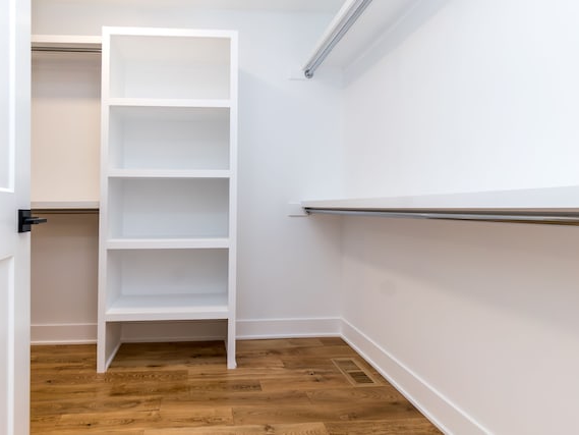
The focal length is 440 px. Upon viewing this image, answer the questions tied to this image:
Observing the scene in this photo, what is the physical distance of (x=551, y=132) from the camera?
1.06 meters

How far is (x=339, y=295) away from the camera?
2746 mm

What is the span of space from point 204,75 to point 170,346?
5.14 ft

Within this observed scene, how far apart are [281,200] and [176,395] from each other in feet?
4.12

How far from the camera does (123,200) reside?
254 cm

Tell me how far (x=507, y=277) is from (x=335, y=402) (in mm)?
908

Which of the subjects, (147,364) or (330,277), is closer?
(147,364)

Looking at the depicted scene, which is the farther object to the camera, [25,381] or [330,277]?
[330,277]

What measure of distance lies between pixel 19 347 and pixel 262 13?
222cm

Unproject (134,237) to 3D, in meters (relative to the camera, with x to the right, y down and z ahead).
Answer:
(-0.84, 0.11, 2.43)

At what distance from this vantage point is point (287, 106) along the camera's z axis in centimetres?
268

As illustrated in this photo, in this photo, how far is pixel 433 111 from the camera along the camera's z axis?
5.32 ft

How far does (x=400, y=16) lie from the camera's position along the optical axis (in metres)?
1.87

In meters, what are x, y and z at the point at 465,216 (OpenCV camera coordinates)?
(0.43, 0.00, 1.08)

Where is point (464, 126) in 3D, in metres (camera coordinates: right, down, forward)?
(0.57, -0.30, 1.43)

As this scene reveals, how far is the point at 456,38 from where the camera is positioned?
1478 millimetres

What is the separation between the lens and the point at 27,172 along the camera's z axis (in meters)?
1.16

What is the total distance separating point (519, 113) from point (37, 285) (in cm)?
257

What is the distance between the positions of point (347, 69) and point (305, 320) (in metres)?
1.53

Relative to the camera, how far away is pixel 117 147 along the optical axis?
2.36m

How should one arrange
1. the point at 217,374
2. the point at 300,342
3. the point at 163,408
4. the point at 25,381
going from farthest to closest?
1. the point at 300,342
2. the point at 217,374
3. the point at 163,408
4. the point at 25,381

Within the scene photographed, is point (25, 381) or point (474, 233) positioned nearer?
point (25, 381)

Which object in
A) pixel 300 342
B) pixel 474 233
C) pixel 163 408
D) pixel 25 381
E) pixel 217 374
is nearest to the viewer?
pixel 25 381
